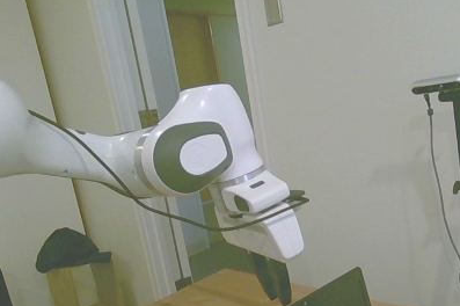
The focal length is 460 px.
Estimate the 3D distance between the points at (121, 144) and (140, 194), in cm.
7.1
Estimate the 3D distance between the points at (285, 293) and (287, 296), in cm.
0.7
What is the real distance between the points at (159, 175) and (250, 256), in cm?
23.6
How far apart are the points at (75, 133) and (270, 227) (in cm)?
27.4
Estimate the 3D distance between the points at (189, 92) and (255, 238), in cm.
22.1
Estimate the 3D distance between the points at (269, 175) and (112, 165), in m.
0.211
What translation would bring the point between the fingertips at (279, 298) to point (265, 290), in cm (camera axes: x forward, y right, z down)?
0.7, -2.3, -1.2
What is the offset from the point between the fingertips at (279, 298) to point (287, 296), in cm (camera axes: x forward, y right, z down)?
-2.8, 1.4, -0.9
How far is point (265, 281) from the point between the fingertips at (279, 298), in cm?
3.6
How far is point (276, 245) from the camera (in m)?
0.610
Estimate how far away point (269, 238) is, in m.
0.626
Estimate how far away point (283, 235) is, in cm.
60.8
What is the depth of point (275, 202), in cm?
60.8
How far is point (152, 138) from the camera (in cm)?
55.1
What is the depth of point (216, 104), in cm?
59.7
